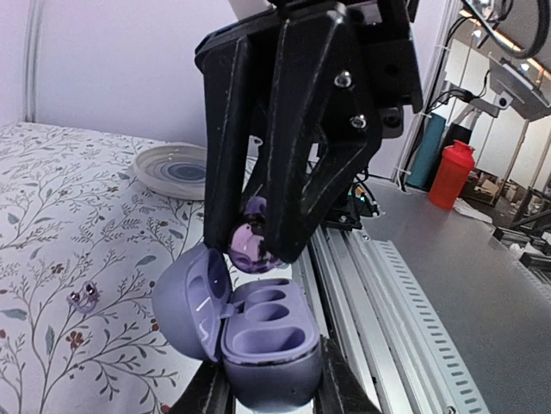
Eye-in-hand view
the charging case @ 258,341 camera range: 7.2 centimeters.
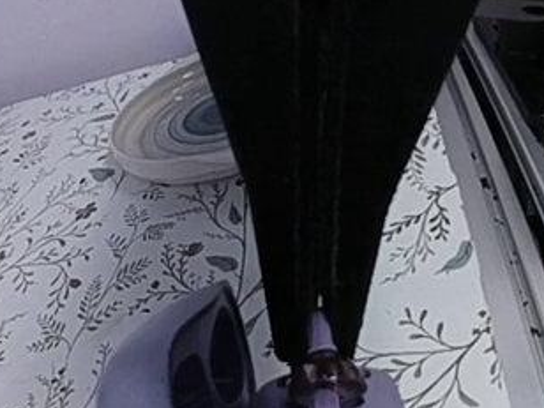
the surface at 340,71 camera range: 8.2 centimeters.
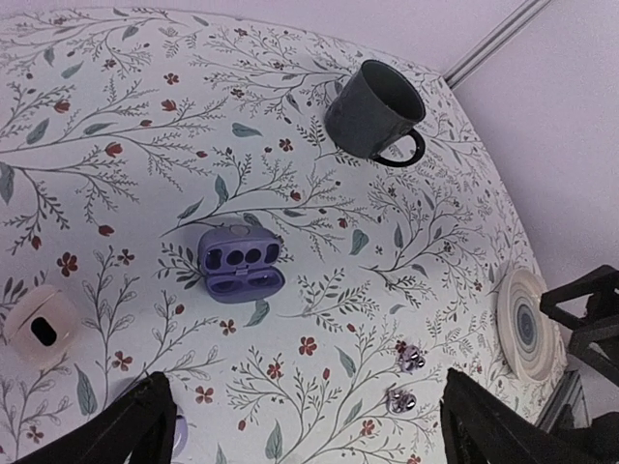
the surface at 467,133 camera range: 59.3 centimeters.
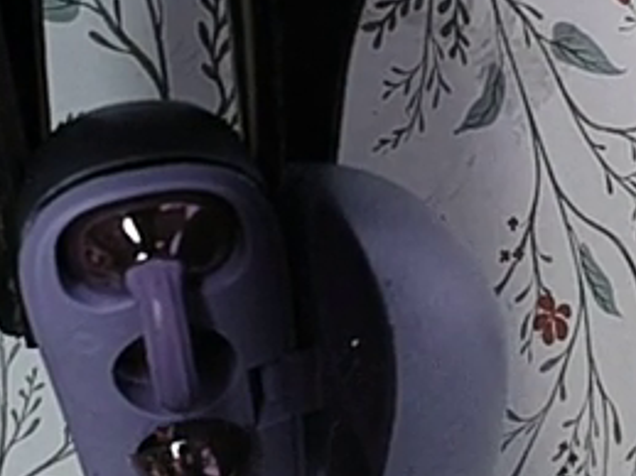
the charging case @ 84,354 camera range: 8.3 centimeters.
